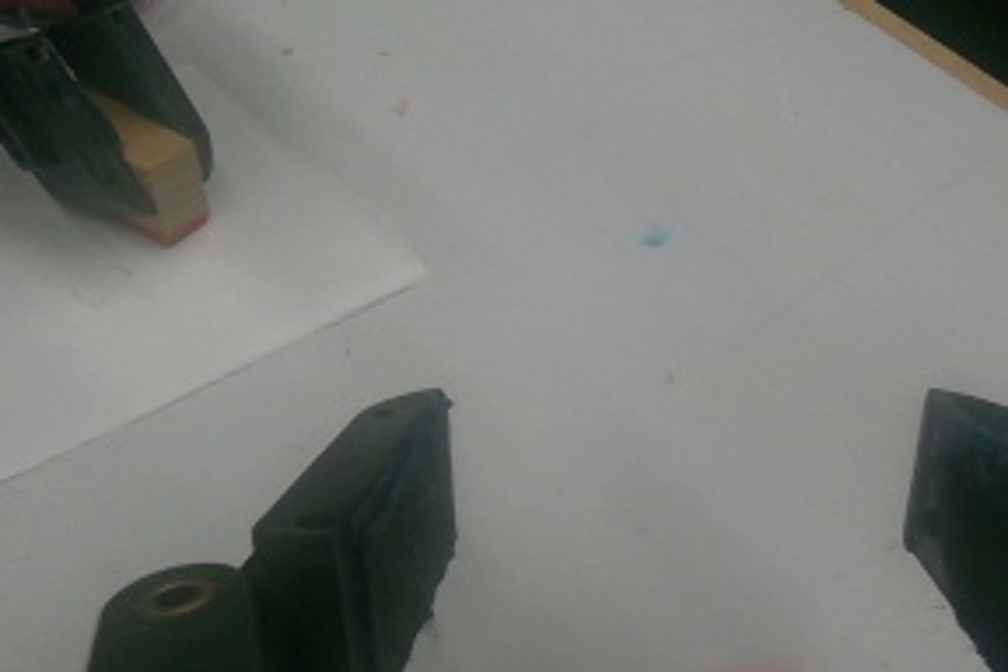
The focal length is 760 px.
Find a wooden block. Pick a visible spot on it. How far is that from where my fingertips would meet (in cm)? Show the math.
Where the fingertips would meet: at (681, 463), depth ≈ 11.2 cm
Wooden block: at (162, 155), depth ≈ 17.4 cm
Ahead = object depth − fingertip depth = 17.4 − 11.2 = 6.2 cm
Right of the fingertips ≈ -11.4 cm
Down from the fingertips ≈ -6.7 cm
Straight-line distance = √(ahead² + right² + down²) = √(6.2² + (-11.4)² + (-6.7)²) = 14.6 cm
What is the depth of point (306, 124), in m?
0.232
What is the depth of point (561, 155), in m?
0.260
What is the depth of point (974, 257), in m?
0.298
